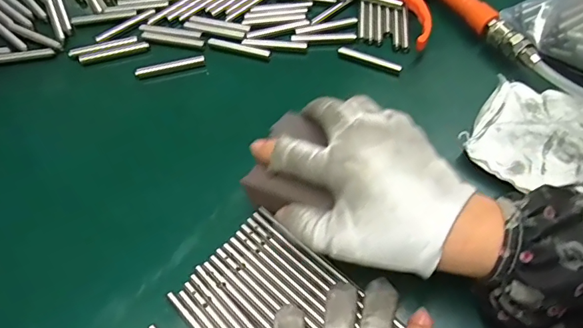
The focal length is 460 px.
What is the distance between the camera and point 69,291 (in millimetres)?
336

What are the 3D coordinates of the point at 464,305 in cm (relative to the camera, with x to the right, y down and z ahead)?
(11.4, 9.3, 29.0)

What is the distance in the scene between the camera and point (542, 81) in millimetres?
360

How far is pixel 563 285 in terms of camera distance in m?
0.224

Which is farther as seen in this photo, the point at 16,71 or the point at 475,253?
the point at 16,71

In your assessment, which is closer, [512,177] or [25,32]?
[512,177]

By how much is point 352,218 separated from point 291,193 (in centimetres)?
4.8

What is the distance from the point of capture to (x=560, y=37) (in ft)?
1.166

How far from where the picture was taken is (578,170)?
0.310 meters

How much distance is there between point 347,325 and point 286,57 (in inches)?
9.35

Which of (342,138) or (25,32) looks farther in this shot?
(25,32)

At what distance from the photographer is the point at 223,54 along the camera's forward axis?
414mm

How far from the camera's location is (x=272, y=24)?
16.74 inches

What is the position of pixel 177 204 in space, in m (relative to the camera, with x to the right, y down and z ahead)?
(-0.082, 0.030, 0.349)

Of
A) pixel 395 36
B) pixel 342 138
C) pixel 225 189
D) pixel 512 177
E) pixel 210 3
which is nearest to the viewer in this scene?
pixel 342 138

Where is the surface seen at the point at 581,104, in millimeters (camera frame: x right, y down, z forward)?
(233, -48, 342)

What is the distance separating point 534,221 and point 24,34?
44.9 cm

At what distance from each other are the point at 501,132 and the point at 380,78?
11.5 centimetres

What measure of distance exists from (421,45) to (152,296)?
281 mm

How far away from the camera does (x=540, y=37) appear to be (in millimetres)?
385

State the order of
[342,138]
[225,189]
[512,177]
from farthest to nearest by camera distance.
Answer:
[225,189], [512,177], [342,138]

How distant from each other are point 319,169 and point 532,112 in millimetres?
200

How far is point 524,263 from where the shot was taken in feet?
0.762
